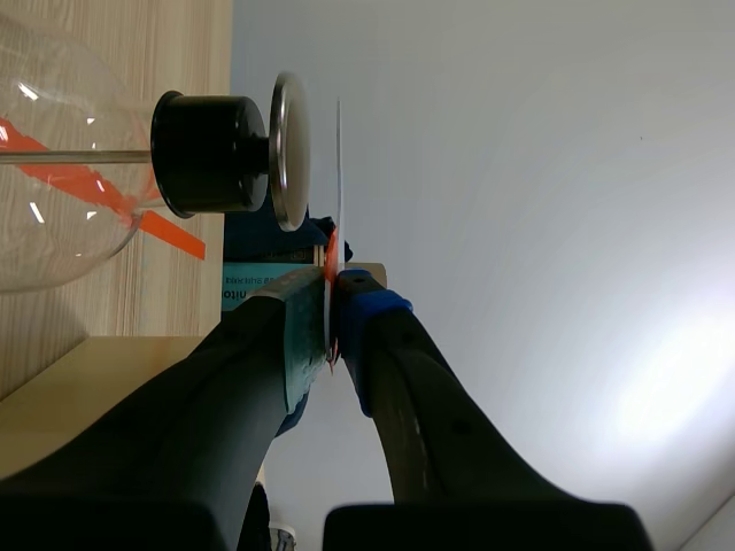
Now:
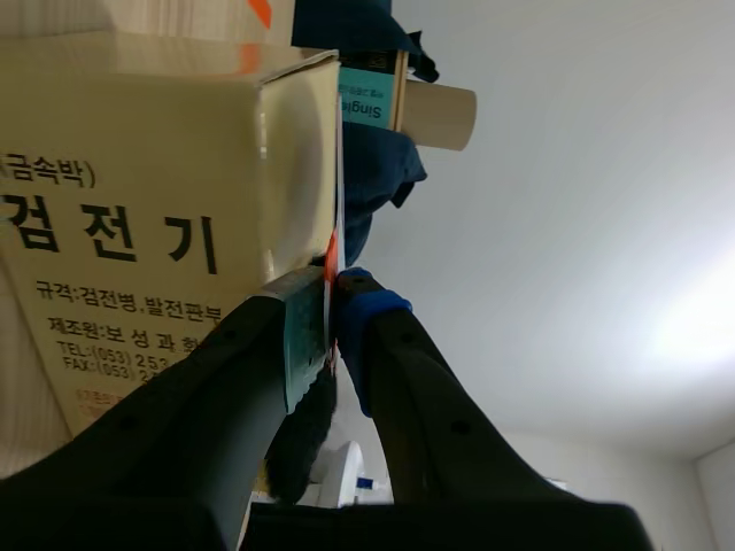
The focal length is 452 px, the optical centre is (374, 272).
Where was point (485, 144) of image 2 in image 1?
[408, 285]
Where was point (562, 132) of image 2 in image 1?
[471, 269]
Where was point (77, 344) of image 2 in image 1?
out of view
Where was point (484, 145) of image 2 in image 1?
[407, 286]
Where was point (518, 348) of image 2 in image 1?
hidden
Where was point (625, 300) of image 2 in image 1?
[562, 404]
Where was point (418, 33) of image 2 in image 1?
[331, 223]
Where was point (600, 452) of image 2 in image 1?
out of view
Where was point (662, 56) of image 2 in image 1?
[535, 205]
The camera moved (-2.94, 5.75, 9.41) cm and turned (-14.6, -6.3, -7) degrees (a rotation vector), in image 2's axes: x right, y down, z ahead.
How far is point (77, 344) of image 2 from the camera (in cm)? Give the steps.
Match in image 1: out of view, so can't triangulate
Estimated depth ~ 17.6 cm
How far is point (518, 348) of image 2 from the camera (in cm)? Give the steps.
Match in image 1: hidden, so can't triangulate
Estimated depth ~ 178.2 cm
